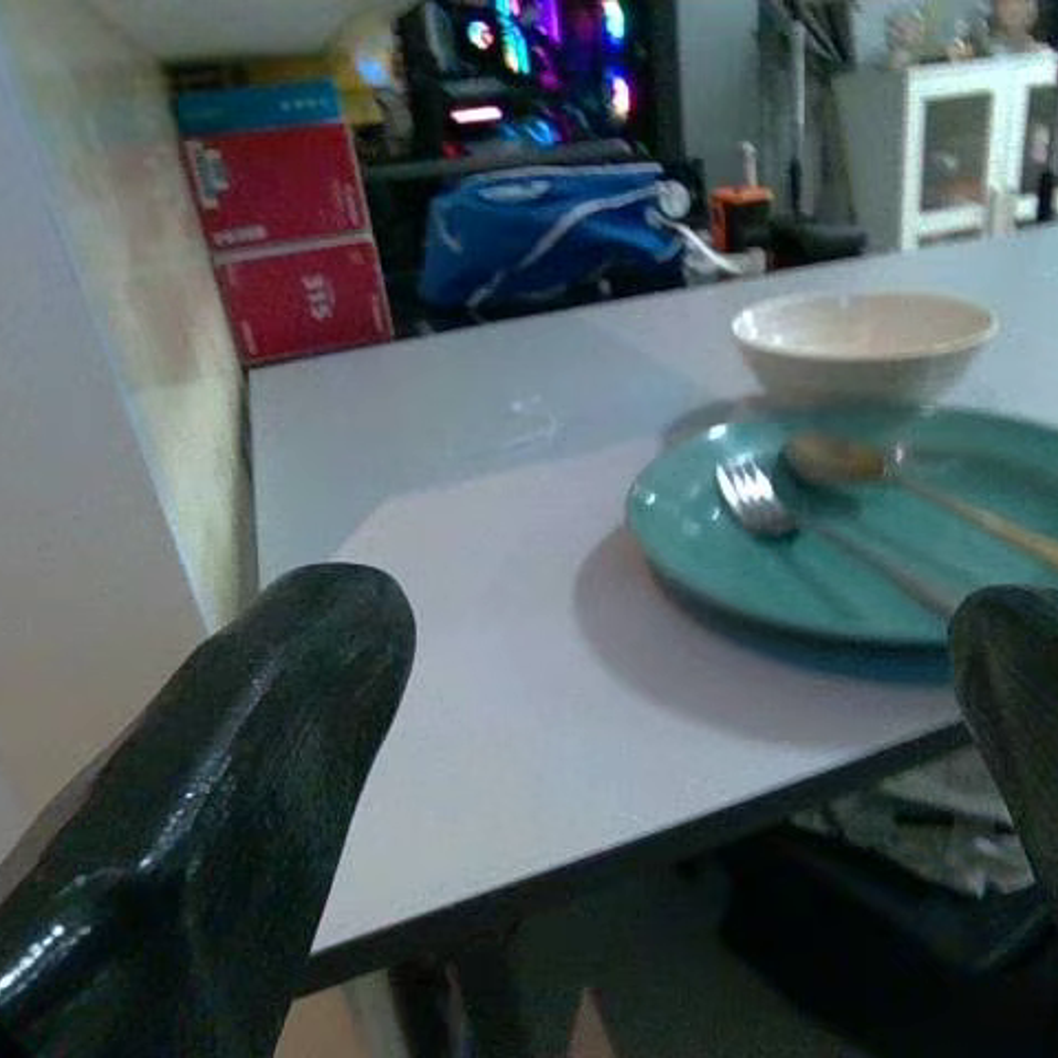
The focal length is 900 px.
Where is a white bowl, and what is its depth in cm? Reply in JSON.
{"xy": [907, 364], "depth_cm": 45.2}
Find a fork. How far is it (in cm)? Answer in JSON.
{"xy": [746, 490], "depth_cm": 42.2}
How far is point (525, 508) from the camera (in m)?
0.47
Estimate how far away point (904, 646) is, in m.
0.32
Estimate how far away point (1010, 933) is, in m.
0.82
